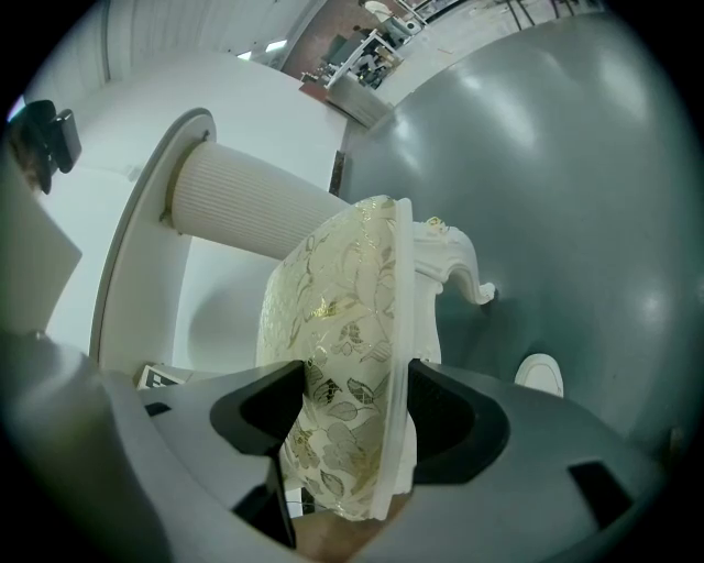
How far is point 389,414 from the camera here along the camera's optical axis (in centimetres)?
8.9

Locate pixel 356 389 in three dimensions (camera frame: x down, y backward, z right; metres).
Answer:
(0.067, -0.097, 0.005)

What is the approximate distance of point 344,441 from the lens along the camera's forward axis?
0.316 feet

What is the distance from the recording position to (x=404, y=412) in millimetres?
91

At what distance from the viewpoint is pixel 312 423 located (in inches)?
4.06

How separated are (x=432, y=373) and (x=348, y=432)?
0.07 metres

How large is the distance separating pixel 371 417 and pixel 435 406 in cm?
4.4

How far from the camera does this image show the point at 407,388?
9.4cm

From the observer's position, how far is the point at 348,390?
0.322 feet

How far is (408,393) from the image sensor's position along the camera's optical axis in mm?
93

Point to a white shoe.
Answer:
(539,374)

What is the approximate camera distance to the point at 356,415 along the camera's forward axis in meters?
0.09

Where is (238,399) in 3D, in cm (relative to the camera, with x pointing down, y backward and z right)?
(4.6, -5.2, -4.5)
